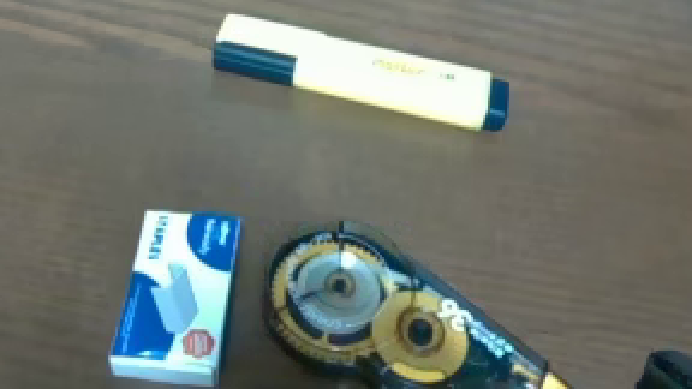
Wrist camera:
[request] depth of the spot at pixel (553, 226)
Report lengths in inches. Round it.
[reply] I'd say 11 in.
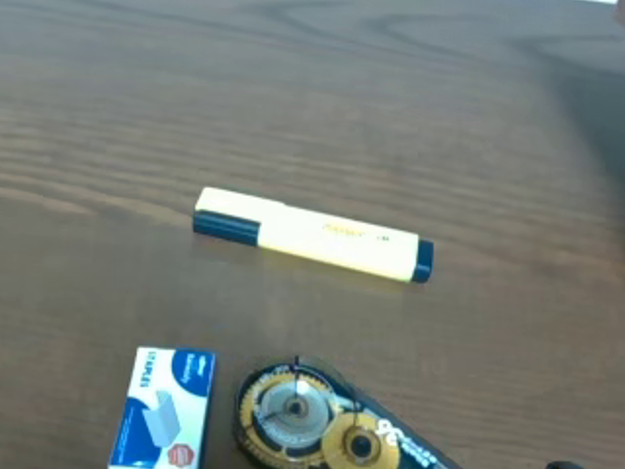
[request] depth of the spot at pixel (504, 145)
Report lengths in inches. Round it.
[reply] I'd say 16 in.
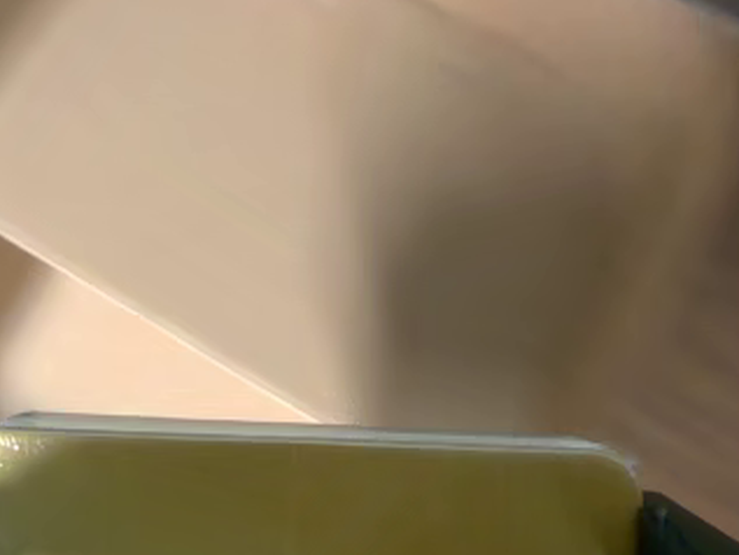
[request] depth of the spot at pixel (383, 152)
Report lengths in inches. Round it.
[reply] I'd say 9 in.
